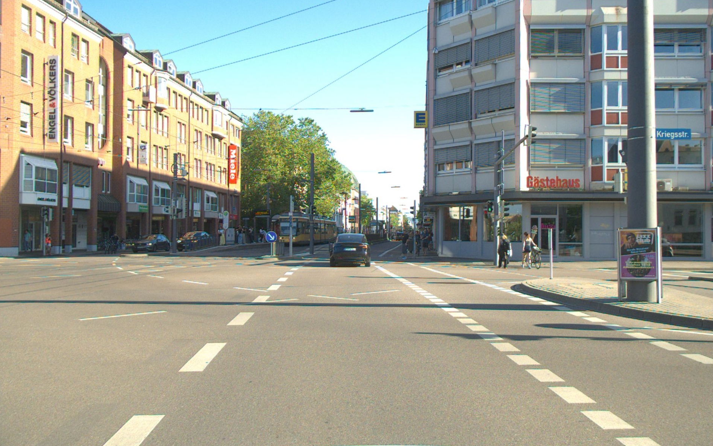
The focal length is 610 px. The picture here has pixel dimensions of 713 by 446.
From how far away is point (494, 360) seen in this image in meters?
6.96

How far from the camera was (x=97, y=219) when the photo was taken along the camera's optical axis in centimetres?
5004

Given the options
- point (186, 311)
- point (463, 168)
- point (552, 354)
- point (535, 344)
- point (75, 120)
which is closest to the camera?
point (552, 354)

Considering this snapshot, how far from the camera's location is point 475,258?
37.2m

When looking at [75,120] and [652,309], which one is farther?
[75,120]

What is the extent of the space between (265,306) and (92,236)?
42253mm

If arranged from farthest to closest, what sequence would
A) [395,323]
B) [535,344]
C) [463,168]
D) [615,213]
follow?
[463,168] > [615,213] > [395,323] > [535,344]

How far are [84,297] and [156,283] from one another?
390 cm

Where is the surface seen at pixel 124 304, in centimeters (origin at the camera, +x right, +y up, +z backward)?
(-488, -162, -1285)

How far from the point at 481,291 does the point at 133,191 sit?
47297 mm

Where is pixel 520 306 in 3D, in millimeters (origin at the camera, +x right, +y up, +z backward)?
(3146, -1523, -11653)

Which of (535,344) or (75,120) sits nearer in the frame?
(535,344)

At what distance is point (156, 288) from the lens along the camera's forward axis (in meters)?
16.9

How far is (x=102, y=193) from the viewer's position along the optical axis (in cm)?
5270

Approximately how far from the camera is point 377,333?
8.64m

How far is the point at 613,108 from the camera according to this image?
3892cm

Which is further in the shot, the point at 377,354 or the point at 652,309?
the point at 652,309

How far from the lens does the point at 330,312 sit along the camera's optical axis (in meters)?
11.0

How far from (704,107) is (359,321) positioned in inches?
1268

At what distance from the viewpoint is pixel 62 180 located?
4522cm

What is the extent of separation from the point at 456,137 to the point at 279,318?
28.9 meters

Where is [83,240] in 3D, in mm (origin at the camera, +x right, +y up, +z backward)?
(-24013, -1507, -53873)

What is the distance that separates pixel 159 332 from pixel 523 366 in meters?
5.22
